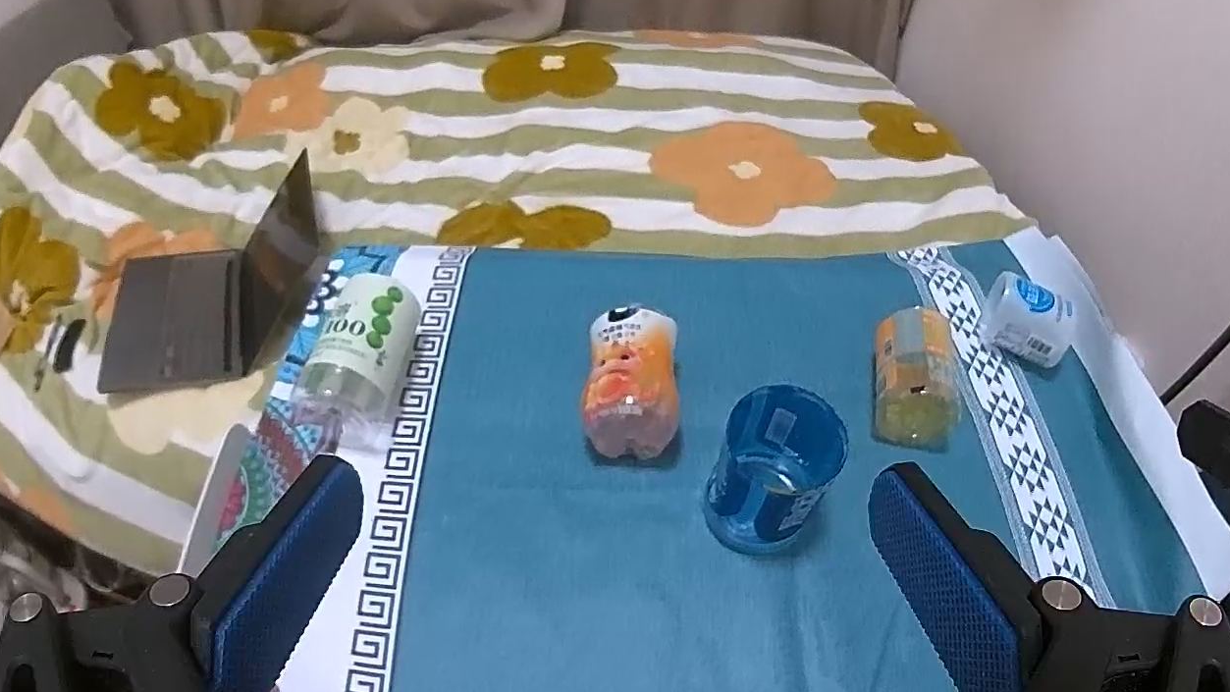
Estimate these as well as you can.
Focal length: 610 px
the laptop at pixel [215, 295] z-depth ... 72.2 cm.
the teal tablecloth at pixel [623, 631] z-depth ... 29.1 cm.
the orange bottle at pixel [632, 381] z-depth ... 34.5 cm.
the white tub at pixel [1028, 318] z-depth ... 40.0 cm.
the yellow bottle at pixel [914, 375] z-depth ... 35.4 cm.
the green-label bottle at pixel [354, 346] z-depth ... 35.3 cm.
